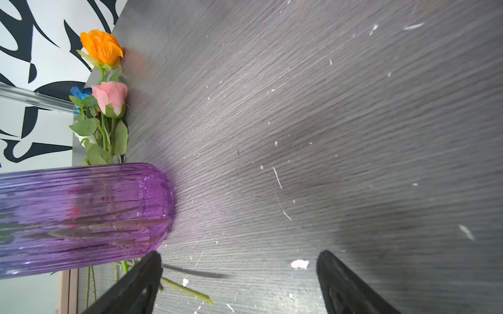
**If both were the same real size, which would look smaller in the photo: the purple vase or the orange rose at pixel (102,46)?
a: the purple vase
b: the orange rose**
b: the orange rose

**Measuring in pixels up from the bottom edge of the photo, is the orange rose at pixel (102,46) at a lesser height than the purple vase?
a: no
b: yes**
a: no

**If someone blew on the purple vase from the side facing the middle of the photo, which way would it drift in the image, left or right?
a: left
b: right**
a: left

